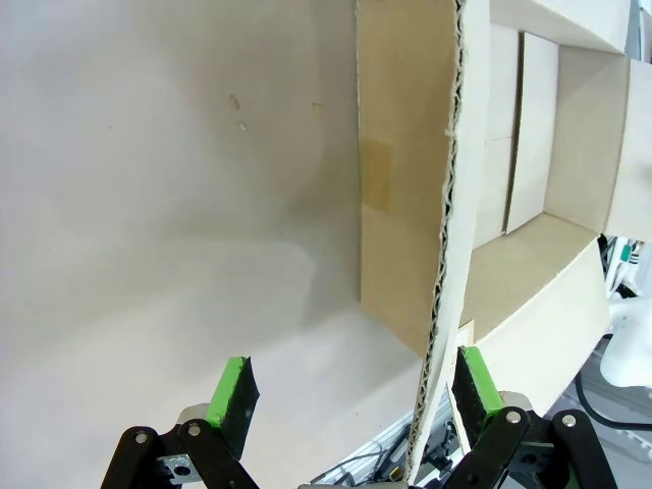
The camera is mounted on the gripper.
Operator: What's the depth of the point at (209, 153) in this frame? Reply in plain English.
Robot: The point at (209, 153) lies at roughly 20.2 cm from the camera.
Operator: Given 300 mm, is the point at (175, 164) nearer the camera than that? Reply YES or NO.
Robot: YES
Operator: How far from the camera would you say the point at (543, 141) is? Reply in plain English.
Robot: From the viewpoint of this photo, the point at (543, 141) is 39.9 cm away.
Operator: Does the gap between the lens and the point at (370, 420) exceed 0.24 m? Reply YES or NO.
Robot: YES
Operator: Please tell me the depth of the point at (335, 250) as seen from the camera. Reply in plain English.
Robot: From the lens, the point at (335, 250) is about 28.3 cm away.
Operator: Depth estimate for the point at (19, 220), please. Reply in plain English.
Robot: The depth of the point at (19, 220) is 15.0 cm.
